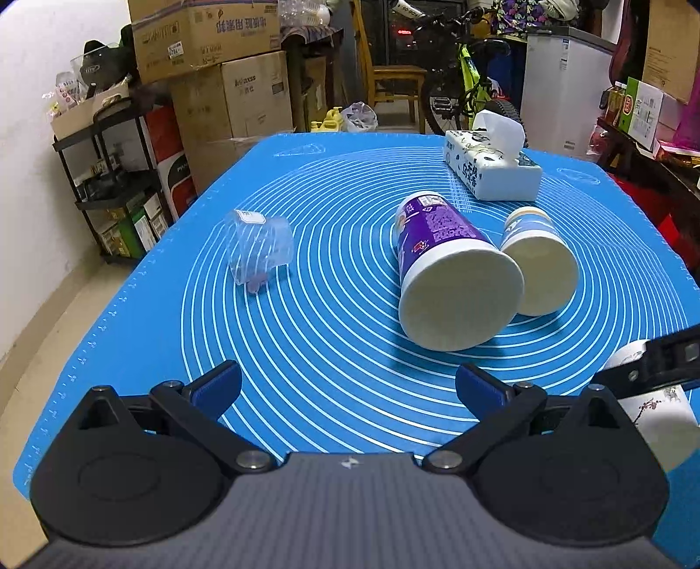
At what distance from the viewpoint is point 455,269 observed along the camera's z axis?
172mm

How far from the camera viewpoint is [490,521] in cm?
4.0

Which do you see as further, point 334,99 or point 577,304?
point 334,99

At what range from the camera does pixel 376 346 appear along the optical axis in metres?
0.219

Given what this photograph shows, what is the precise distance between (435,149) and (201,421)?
0.523 meters

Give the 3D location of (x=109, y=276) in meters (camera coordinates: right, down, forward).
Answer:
(-0.939, -0.038, 1.022)

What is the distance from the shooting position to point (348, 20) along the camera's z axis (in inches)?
57.55

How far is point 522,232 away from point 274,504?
22.2cm

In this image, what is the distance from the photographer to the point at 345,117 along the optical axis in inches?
65.32

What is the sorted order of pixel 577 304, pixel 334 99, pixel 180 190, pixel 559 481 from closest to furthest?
pixel 559 481 → pixel 577 304 → pixel 180 190 → pixel 334 99

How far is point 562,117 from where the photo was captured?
1.055m

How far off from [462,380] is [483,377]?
0.055ft

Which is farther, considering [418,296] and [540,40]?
[540,40]

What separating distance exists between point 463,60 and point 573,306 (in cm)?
132.0

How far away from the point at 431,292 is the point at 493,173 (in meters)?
0.232

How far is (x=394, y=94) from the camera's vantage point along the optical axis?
2.030 m

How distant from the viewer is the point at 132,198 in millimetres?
868

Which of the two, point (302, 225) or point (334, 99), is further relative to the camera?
point (334, 99)

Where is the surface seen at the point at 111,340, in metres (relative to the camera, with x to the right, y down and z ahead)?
(-0.208, 0.047, 0.226)

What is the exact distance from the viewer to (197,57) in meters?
0.637

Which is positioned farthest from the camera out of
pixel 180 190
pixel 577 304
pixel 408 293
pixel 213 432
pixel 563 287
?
pixel 180 190

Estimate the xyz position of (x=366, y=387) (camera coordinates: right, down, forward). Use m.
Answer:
(0.010, 0.063, 0.196)

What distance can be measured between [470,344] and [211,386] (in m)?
0.163
